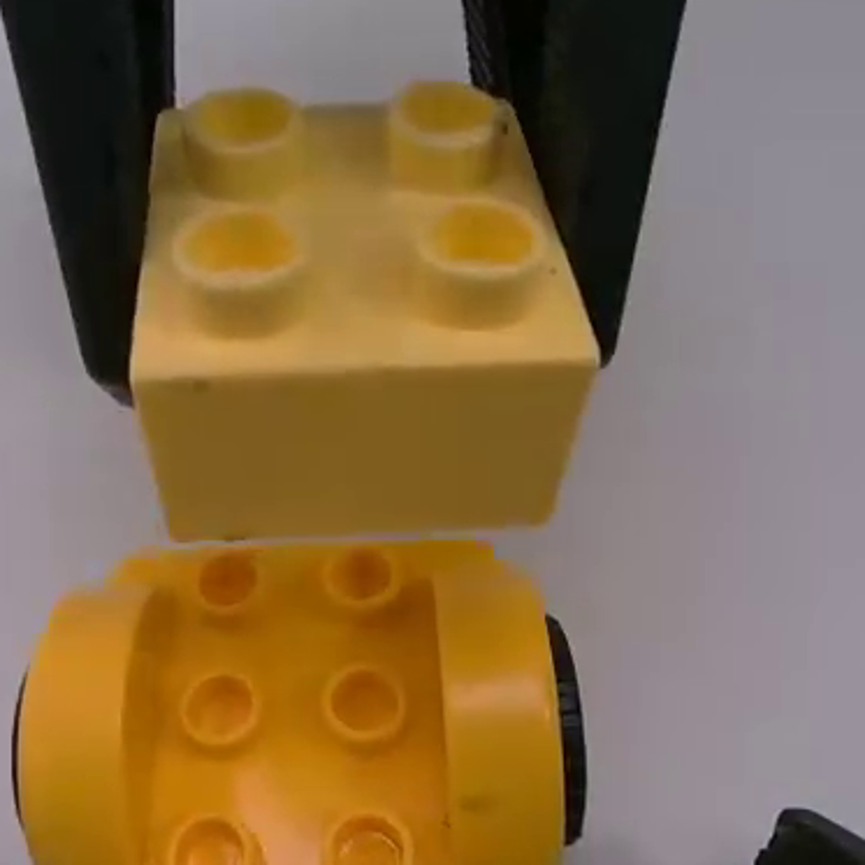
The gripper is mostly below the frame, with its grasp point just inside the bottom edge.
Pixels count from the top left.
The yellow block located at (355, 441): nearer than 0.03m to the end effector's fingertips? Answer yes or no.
no

